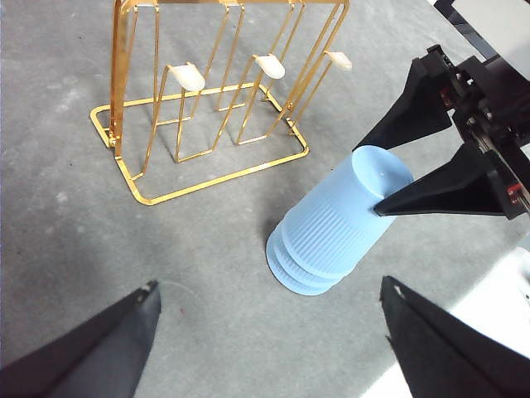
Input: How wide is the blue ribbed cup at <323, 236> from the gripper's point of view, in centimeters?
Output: Somewhere near 6.7 cm.
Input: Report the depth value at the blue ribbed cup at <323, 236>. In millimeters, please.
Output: Somewhere near 308 mm.
